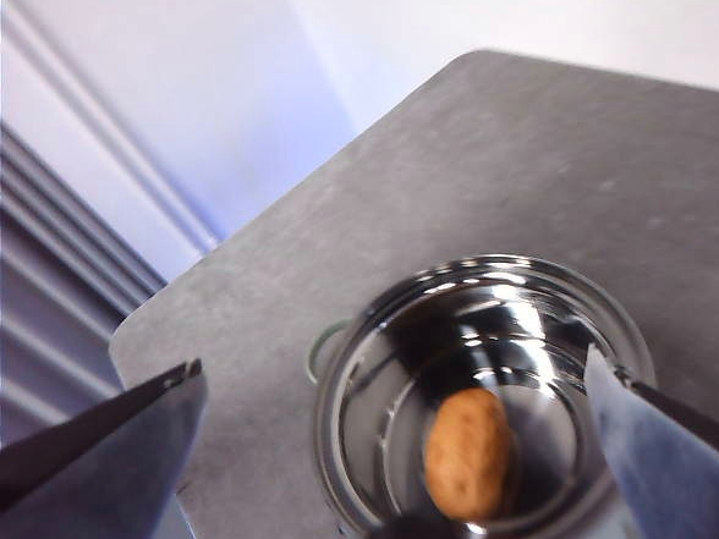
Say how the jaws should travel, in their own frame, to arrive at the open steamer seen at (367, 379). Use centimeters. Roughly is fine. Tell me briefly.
About 3 cm left, 18 cm down and 28 cm forward.
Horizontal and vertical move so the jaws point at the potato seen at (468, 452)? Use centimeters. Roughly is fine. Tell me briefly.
Just 5 cm right and 19 cm down.
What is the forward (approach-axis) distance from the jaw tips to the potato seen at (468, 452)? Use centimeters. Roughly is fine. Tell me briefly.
Close to 19 cm.
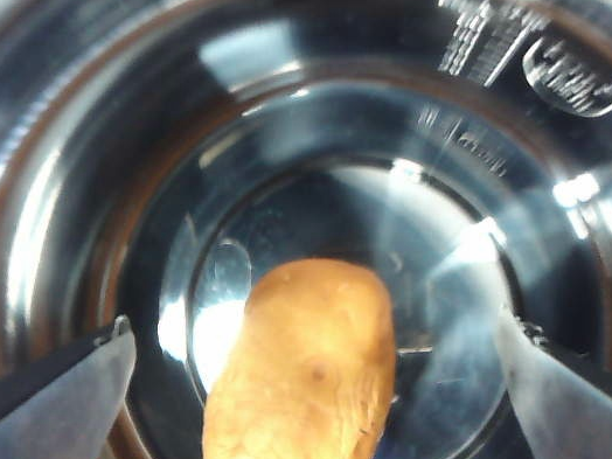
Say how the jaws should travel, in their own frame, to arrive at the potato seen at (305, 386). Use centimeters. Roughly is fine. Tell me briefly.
About 0 cm left, 2 cm down and 0 cm forward.
